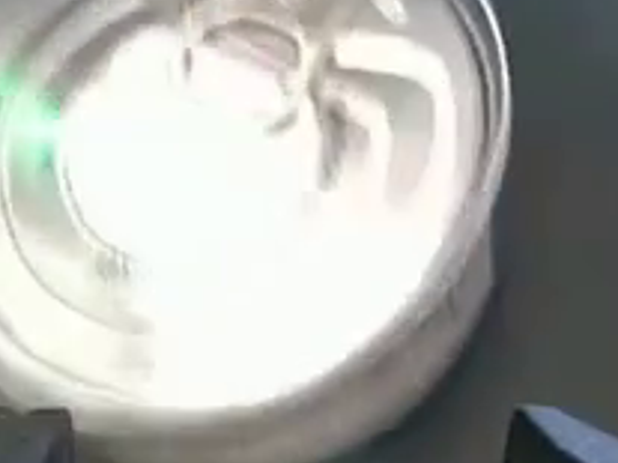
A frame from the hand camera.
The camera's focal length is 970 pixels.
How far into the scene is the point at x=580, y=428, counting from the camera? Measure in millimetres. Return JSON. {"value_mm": 98}
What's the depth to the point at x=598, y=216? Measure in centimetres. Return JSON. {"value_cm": 15.5}
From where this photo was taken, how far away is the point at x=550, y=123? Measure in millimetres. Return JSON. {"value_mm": 164}
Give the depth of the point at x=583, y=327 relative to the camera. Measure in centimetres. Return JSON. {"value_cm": 14.7}
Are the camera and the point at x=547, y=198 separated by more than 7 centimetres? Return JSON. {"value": true}
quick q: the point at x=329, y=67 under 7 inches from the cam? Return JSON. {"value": true}
